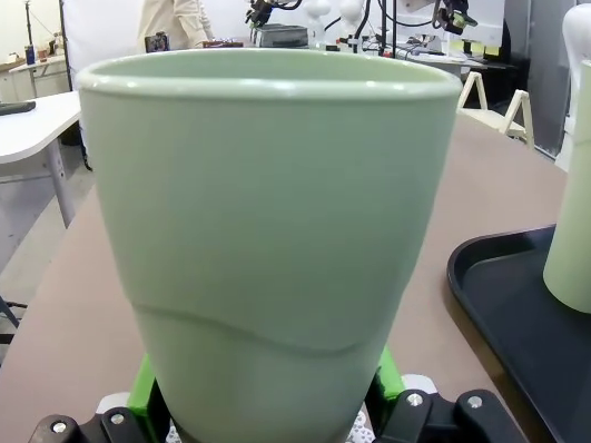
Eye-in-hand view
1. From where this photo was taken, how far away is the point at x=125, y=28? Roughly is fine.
Roughly 2.5 m.
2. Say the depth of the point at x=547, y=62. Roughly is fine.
Roughly 2.8 m.
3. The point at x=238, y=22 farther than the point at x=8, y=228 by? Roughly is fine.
Roughly 0.6 m.
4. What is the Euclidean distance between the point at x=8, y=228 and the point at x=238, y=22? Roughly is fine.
Roughly 2.1 m.
